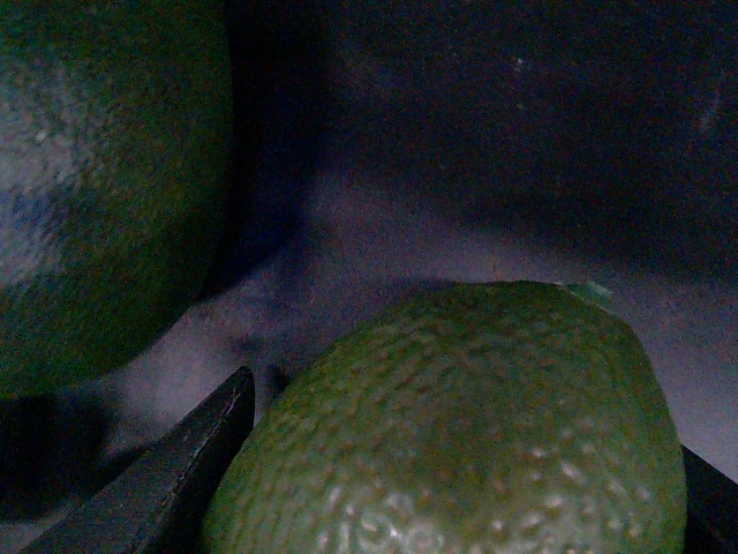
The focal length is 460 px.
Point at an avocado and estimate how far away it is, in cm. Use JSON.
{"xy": [484, 394], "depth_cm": 5.6}
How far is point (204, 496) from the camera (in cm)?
7.4
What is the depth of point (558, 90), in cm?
10.4
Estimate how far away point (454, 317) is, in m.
0.06
